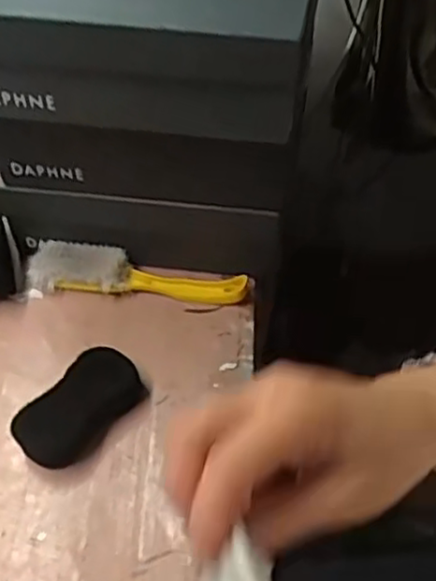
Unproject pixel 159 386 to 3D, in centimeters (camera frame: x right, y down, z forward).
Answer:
(-5.7, 9.4, 65.5)

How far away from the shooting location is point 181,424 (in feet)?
0.858

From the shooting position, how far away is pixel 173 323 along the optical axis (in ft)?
2.357

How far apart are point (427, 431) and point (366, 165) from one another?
818mm

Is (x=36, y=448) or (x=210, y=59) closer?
(x=210, y=59)

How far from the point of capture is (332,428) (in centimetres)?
26.6

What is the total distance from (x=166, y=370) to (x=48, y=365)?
0.400 ft

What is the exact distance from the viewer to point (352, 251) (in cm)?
116.8

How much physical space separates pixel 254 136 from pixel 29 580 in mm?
410

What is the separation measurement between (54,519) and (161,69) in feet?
1.236

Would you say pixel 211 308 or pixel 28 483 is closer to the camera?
pixel 28 483

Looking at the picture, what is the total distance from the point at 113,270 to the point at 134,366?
0.403ft

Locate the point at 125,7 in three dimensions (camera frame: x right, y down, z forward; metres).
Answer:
(-0.078, -0.236, 0.615)

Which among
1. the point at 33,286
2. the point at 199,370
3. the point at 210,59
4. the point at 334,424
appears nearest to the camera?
the point at 334,424

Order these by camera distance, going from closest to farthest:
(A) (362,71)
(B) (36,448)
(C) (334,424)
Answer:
(C) (334,424) → (B) (36,448) → (A) (362,71)

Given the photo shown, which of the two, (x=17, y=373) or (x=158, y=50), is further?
(x=17, y=373)

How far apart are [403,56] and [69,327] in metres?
0.710

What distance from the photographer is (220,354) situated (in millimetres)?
687

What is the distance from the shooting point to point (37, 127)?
2.067 ft

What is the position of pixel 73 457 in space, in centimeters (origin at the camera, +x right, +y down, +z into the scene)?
(-13.1, 15.2, 60.4)

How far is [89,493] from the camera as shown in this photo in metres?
0.581

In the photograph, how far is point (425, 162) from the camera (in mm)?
1081

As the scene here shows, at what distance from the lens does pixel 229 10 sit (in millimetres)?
609
